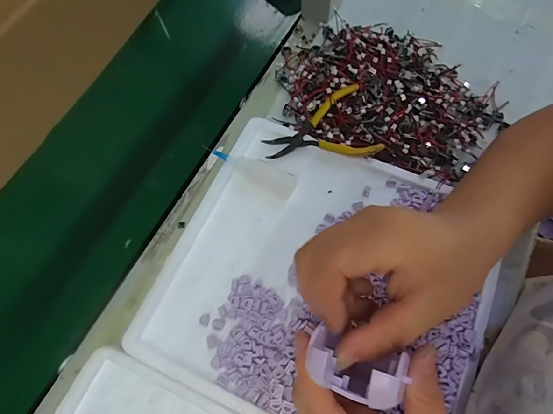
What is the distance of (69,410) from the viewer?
288 mm

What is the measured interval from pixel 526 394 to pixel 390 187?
0.199m

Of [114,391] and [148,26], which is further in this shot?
[148,26]

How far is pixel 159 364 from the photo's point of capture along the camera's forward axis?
294 mm

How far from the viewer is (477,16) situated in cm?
45.0

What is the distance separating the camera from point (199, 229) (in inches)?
13.24

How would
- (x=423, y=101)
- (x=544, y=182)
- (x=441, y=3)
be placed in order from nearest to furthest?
1. (x=544, y=182)
2. (x=423, y=101)
3. (x=441, y=3)

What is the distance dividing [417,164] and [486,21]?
0.878 feet

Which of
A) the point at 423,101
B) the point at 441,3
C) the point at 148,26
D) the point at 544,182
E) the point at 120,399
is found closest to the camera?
the point at 544,182

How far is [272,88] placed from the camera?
419mm

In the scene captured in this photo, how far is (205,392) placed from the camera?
282mm

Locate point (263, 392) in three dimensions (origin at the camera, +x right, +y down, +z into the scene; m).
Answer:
(-0.010, 0.150, 0.282)

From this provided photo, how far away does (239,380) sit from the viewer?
0.286 metres

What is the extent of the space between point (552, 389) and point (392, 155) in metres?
0.230

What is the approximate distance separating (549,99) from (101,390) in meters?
0.559

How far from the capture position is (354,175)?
13.74 inches

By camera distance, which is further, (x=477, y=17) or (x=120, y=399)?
(x=477, y=17)

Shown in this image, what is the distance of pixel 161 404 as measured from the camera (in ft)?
0.937

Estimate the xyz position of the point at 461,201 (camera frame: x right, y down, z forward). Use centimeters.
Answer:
(13.1, -0.4, 23.9)

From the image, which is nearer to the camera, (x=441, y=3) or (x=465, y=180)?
(x=465, y=180)

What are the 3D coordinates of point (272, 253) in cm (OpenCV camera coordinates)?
(-0.4, 4.4, 32.8)

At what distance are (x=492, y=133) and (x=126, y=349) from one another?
0.419m

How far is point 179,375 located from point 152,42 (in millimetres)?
457
